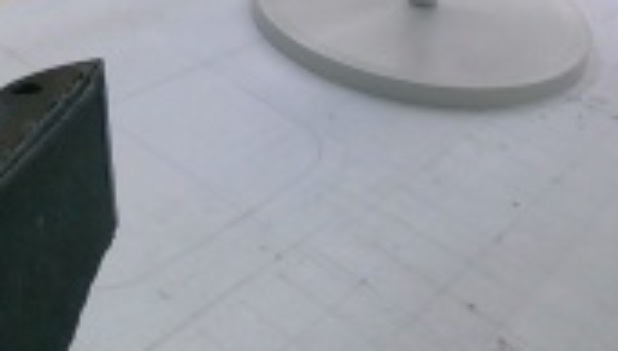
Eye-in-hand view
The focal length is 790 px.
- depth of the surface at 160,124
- approximately 36.8 cm
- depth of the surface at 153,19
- approximately 45.1 cm
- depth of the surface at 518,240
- approximately 32.8 cm
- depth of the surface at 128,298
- approximately 28.2 cm
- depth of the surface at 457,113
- approximately 40.1 cm
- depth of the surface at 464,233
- approximately 32.8 cm
